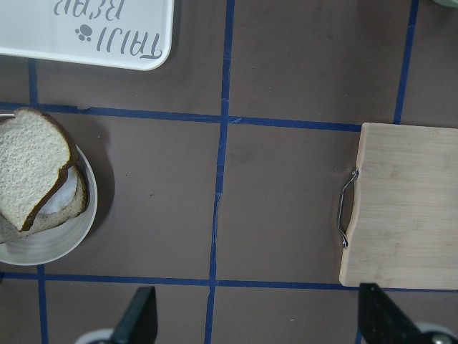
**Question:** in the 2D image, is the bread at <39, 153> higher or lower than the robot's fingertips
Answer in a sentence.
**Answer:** The bread at <39, 153> is higher in the 2D image.

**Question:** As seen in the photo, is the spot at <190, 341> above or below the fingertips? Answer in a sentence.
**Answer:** The spot at <190, 341> appears below the fingertips in the photo.

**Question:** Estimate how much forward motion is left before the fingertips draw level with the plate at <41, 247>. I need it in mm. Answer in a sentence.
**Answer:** Projected onto the approach axis, the distance from the fingertips to the plate at <41, 247> comes to 283 mm.

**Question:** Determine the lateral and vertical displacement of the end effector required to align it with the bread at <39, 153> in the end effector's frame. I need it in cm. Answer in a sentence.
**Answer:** Aligning the claw with the bread at <39, 153> in the gripper's frame takes 24.1 cm to the left and 5.3 cm up.

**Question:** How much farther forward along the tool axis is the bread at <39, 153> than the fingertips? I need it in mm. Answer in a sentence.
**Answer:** Ignoring sideways offset, the bread at <39, 153> is ahead of the fingertips along the tool axis by 243 mm.

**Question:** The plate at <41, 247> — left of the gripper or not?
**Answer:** yes

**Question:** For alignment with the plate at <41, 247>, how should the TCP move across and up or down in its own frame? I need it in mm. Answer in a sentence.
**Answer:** The in-plane displacement from the gripper axis to the plate at <41, 247> amounts to 269 mm to the left and 77 mm down.

